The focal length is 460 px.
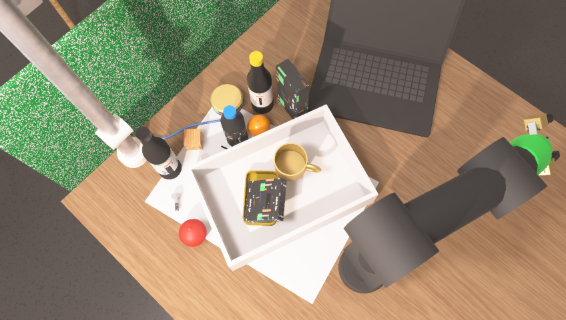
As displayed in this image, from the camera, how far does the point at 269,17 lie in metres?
1.35

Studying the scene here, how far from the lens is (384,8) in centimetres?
121.2

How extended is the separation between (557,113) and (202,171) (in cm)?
183.2

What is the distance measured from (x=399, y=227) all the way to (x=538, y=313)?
68.3 cm

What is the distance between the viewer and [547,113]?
218.5 cm

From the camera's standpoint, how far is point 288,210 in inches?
45.07

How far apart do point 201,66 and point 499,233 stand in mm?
1113

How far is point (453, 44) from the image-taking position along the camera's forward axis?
2.33 m

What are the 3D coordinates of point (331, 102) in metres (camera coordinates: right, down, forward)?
(0.129, -0.153, 1.235)

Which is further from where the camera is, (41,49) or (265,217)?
(265,217)

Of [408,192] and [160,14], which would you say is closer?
[408,192]

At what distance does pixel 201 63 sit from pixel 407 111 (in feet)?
2.59

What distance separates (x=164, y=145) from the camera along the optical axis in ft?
3.45

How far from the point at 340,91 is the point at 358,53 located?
0.13 m

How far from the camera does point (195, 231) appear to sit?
107.5 centimetres

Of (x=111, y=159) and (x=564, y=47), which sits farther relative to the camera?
(x=564, y=47)

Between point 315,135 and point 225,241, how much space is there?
1.162 ft

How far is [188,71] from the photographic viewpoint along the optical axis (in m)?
1.63

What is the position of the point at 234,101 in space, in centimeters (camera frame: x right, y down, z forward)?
(-12.7, -15.5, 121.5)

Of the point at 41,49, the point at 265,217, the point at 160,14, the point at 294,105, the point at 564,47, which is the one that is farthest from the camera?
the point at 564,47

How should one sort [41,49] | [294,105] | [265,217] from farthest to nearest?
[294,105] → [265,217] → [41,49]

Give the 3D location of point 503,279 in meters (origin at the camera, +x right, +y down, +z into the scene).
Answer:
(0.513, 0.279, 1.081)

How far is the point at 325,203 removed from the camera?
1149 millimetres
